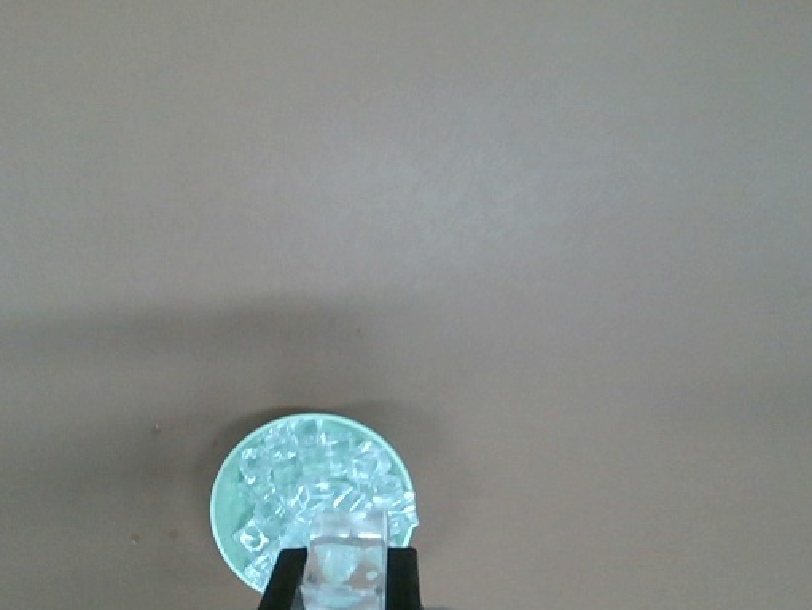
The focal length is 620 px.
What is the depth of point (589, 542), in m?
0.481
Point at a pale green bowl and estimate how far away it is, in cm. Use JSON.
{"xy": [230, 510], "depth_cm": 40.8}
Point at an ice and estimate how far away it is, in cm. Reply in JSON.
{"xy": [346, 566], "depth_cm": 14.9}
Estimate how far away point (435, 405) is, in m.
0.453
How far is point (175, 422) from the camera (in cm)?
44.2
